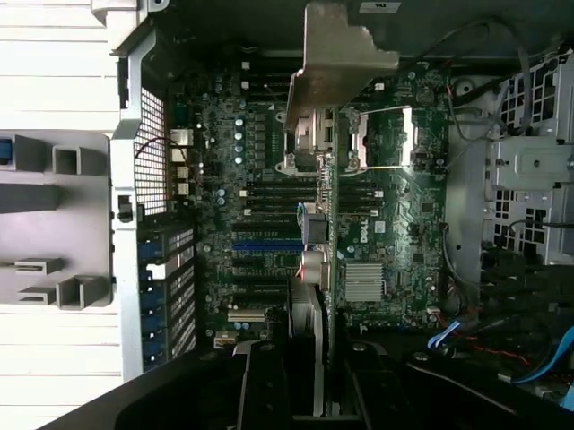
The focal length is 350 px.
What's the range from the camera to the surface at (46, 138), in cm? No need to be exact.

41 centimeters

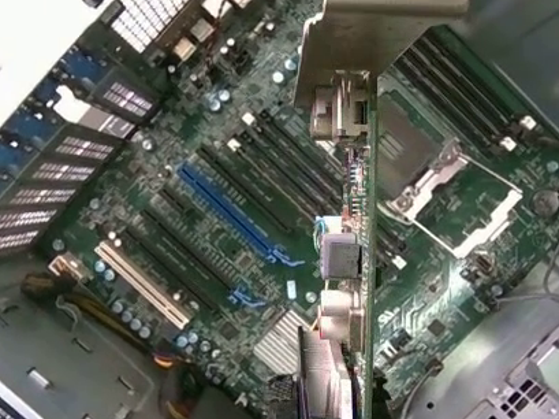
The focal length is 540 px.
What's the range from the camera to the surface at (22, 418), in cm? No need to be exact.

26 centimeters

